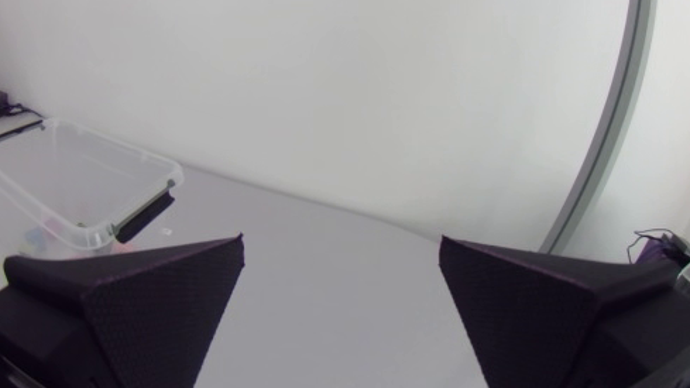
Question: What's the z-distance of the spot at pixel (589, 178) from the camera? Tell me briefly.
Answer: 532 millimetres or so.

Question: Which one is more in the foreground, the spot at pixel (511, 323) or the spot at pixel (273, 131)? Tell me briefly.
Answer: I'd say the spot at pixel (511, 323).

Question: Work out how far the spot at pixel (621, 153) is from the camera's viewpoint. Tell me briefly.
Answer: Roughly 757 millimetres.

Question: Verify: the spot at pixel (336, 92) has smaller depth from the camera than the spot at pixel (278, 352).
Answer: no

Question: Can you tell if the spot at pixel (291, 291) is more than 970 millimetres away from the camera?
Answer: no

Question: Tell me the distance between the spot at pixel (621, 153) and the spot at pixel (278, 352). Tell me briefly.
Answer: ~1109 millimetres

Question: Find the distance between the spot at pixel (589, 178) and the spot at pixel (273, 131). Tell me briefly.
Answer: That's roughly 712 millimetres.

